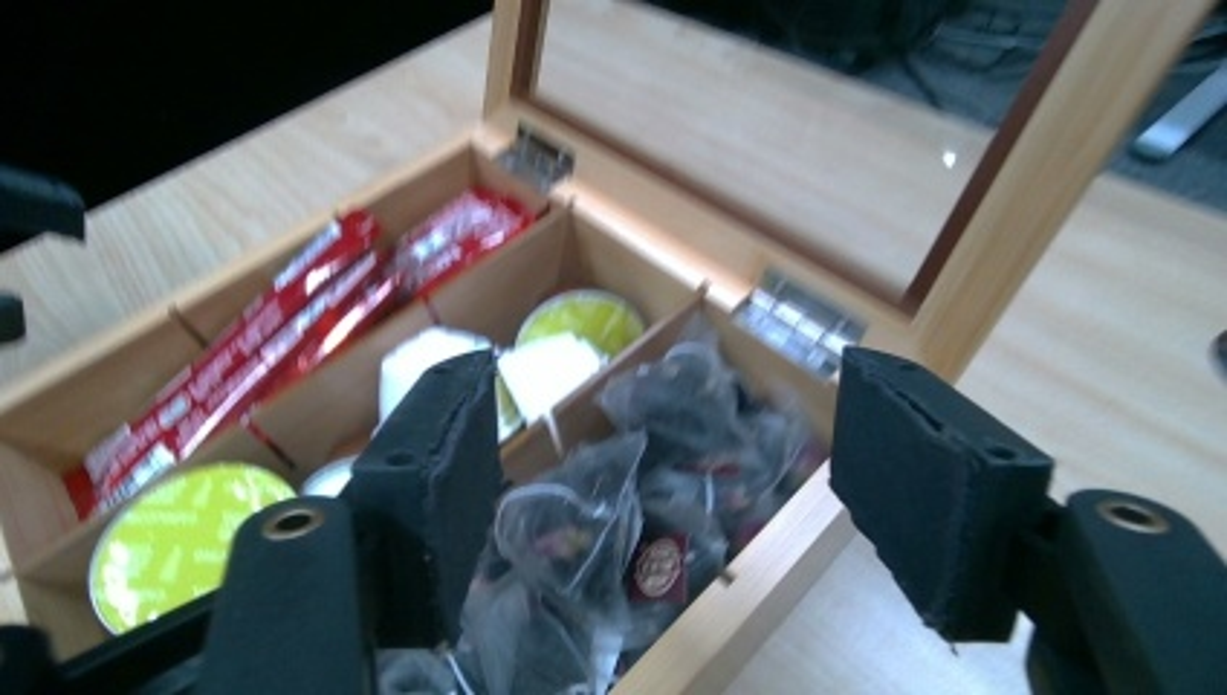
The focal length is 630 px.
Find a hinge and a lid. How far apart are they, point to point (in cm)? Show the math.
Hinge: pixel (785, 314), depth ≈ 20.4 cm
Lid: pixel (910, 204), depth ≈ 18.8 cm
Offset in the image plane ≈ 4.6 cm
Depth offset = 20.4 - 18.8 = 1.6 cm
Straight-line distance = √(offset in the image plane² + depth offset²) = √(4.6² + 1.6²) = 4.9 cm
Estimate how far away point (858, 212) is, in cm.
19.7
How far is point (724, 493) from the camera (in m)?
0.188
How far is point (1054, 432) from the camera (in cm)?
25.0
